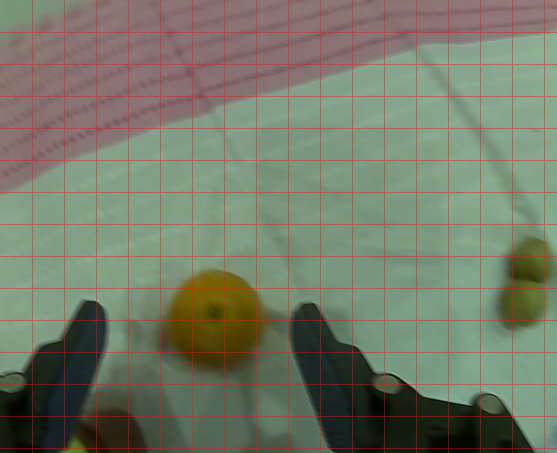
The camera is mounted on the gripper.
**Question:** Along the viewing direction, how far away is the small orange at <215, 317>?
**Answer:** around 13.3 centimetres

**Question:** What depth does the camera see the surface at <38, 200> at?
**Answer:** around 17.2 centimetres

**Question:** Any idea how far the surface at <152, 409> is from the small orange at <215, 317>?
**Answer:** around 5.6 centimetres

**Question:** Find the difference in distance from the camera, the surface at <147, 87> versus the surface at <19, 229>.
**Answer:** around 3.4 centimetres

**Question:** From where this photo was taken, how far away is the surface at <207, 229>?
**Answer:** around 17.4 centimetres

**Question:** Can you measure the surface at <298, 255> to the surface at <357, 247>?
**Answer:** around 2.8 centimetres

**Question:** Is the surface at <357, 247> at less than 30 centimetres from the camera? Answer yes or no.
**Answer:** yes

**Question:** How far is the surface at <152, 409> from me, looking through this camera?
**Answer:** around 14.4 centimetres

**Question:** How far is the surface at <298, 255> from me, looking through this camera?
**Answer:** around 17.2 centimetres

